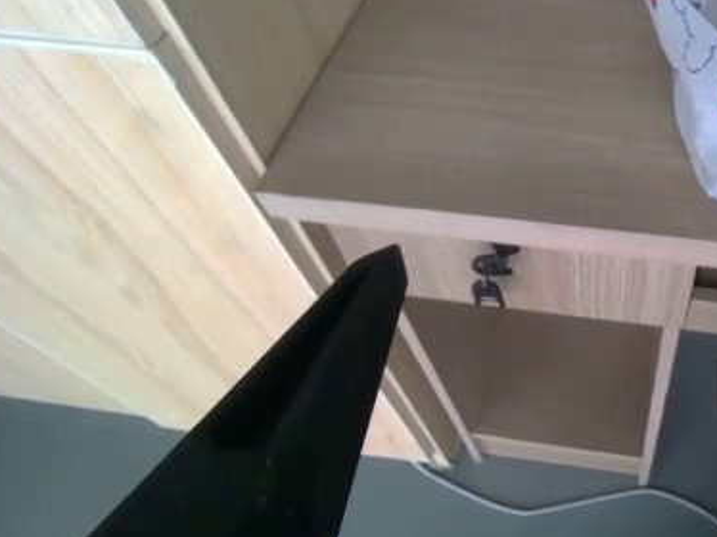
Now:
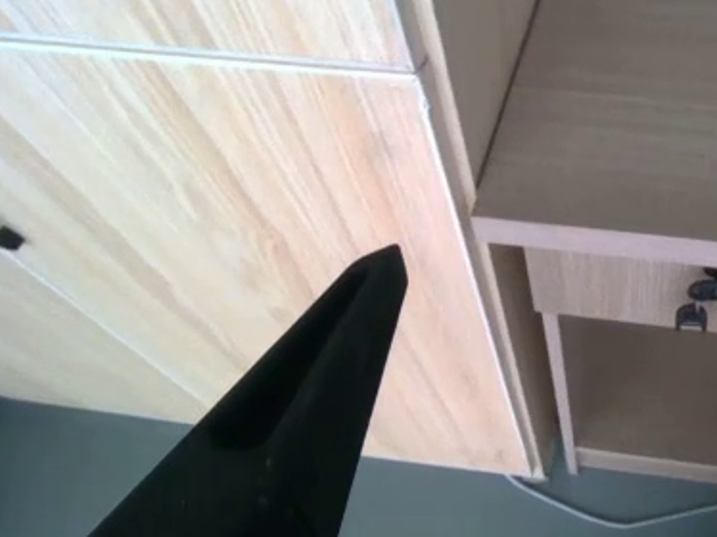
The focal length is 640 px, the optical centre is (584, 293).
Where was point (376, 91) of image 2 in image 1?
[121, 66]
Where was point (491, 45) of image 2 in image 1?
[281, 28]
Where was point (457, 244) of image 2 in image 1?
[257, 220]
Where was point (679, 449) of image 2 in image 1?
[572, 437]
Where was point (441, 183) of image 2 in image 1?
[217, 158]
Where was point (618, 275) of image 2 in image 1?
[418, 251]
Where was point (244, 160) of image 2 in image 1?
[31, 135]
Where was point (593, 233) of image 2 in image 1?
[366, 207]
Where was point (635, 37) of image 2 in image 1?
[454, 24]
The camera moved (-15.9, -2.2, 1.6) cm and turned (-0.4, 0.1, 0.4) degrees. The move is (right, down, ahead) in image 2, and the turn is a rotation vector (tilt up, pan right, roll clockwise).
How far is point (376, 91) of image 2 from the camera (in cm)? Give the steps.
Match in image 1: (121, 66)
Lens distortion: small
With the camera's turn undone = (121, 66) rotated by (0.4, -0.1, -0.4) degrees = (117, 64)
Disparity in x = 117 - 376 = -259 px
Pixels from centre = 117 - 584 = -467 px
Depth = (focal length * move right - pixels from centre * move ahead) / disparity = (640 * (-15.9) - (-467) * 1.6) / (-259) = (-10176 - (-747.2)) / (-259) = -9428.8 / (-259) = 36.4 cm
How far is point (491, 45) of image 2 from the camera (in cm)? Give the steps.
Match in image 1: (281, 28)
Lens distortion: small
With the camera's turn undone = (281, 28) rotated by (0.4, -0.1, -0.4) degrees = (277, 25)
Disparity in x = 277 - 491 = -214 px
Pixels from centre = 277 - 584 = -307 px
Depth = (focal length * move right - pixels from centre * move ahead) / disparity = (640 * (-15.9) - (-307) * 1.6) / (-214) = (-10176 - (-491.2)) / (-214) = -9684.8 / (-214) = 45.3 cm
